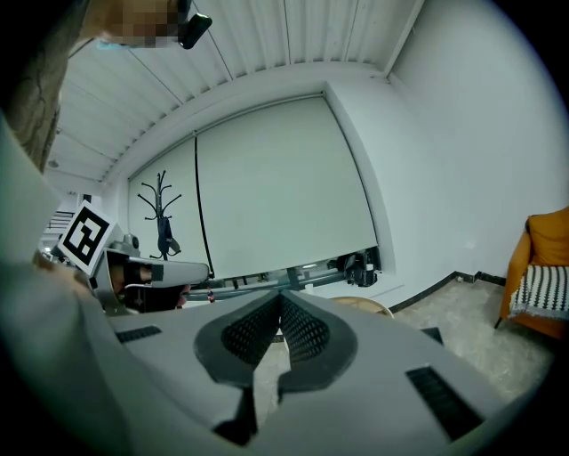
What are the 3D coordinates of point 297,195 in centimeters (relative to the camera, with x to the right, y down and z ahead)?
(13.5, -29.6, 125.9)

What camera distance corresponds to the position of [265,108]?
1.338 m

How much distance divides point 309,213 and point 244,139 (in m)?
1.106

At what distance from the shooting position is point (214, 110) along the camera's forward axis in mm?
1278

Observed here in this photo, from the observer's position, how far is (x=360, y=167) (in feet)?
3.845

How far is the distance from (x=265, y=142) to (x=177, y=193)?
1253mm

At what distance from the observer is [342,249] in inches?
47.17

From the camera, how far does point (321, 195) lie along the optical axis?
1.237 meters

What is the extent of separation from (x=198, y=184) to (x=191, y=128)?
0.889 m

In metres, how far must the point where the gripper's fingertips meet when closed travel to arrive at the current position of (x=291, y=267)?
1.195

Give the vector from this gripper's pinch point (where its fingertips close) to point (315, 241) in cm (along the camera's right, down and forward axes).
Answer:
(30.4, 8.9, 112.1)

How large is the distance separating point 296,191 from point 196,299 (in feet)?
5.838

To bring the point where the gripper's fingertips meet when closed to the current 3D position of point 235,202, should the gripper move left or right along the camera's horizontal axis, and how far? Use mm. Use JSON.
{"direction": "left", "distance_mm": 485}

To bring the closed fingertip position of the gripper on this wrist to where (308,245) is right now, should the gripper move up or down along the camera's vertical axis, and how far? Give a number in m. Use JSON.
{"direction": "down", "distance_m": 0.123}

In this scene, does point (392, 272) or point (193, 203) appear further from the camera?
point (193, 203)

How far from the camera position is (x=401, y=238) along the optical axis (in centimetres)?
95.4

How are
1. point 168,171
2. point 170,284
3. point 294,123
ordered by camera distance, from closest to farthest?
1. point 170,284
2. point 294,123
3. point 168,171

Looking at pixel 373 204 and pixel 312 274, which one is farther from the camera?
pixel 312 274

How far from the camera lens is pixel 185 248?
1.383 metres

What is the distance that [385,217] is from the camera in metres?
1.004

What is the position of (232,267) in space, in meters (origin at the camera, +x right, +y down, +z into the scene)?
(-0.521, 0.422, 1.302)

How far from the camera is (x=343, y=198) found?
3.985 ft

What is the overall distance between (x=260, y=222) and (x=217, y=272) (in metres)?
0.732

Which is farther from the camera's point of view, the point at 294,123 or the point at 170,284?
the point at 294,123

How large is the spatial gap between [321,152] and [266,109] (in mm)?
900

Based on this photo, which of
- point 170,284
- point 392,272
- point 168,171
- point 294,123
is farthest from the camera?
point 168,171

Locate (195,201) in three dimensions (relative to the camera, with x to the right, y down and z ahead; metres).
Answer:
(-1.023, -0.288, 1.390)
